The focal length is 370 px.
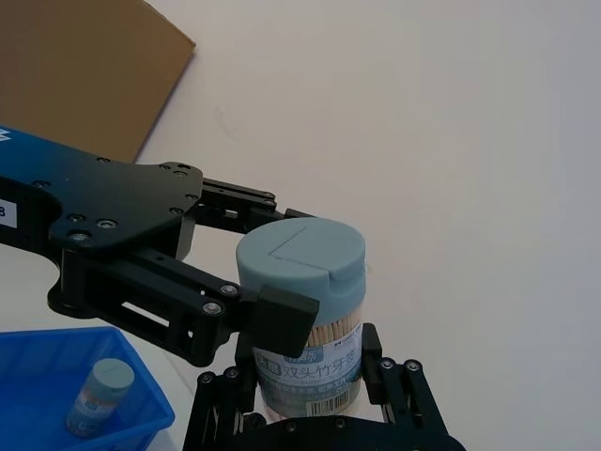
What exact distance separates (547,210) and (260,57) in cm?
51.4

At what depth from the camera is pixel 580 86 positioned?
0.39 metres

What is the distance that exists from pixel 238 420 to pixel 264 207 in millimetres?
90

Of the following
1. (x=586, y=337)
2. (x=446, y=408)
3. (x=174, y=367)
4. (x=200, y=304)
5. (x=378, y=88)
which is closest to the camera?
(x=200, y=304)

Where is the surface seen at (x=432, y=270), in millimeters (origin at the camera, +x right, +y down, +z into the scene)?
(162, 54, 447)

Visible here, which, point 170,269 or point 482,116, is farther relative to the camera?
point 482,116

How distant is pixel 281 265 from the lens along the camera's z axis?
4.39 inches

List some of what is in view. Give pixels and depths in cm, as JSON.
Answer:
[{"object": "lid", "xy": [299, 255], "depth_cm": 11.7}]

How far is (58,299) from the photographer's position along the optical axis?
0.11m

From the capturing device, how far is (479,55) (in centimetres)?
45.2

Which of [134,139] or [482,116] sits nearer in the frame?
[482,116]

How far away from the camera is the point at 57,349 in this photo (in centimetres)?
47.7

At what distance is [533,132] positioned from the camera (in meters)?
0.41

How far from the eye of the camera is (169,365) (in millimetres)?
642

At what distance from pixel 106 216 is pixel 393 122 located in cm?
45.7

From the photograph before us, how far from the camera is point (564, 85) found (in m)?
0.40

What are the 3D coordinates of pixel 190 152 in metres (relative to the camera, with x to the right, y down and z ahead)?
(-0.213, -0.144, 0.726)

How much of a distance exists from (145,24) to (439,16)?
52.1 cm
